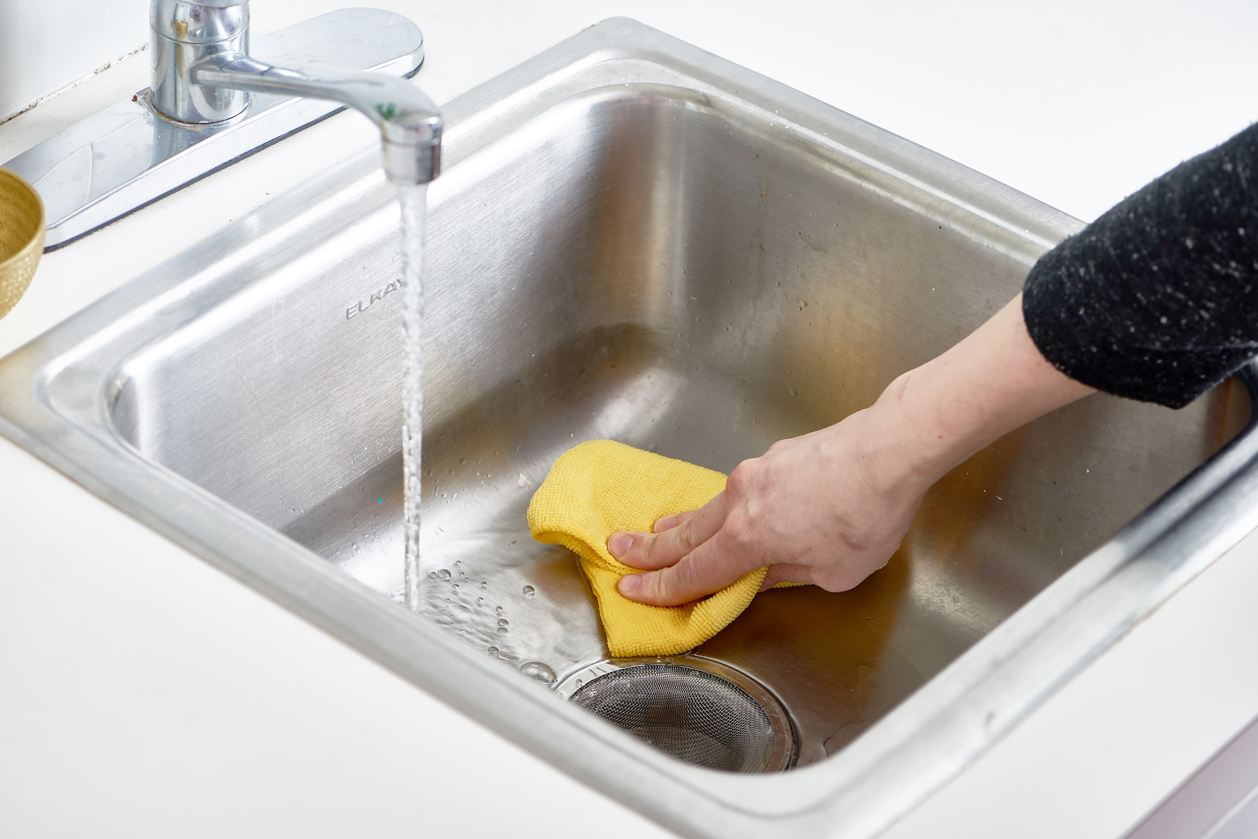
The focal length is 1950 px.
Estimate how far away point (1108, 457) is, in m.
0.905
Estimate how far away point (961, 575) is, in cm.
97.7
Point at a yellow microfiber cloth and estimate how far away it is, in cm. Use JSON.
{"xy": [631, 506], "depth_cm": 98.5}
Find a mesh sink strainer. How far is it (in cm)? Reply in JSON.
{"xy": [688, 711], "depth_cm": 91.8}
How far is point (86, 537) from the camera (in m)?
0.738
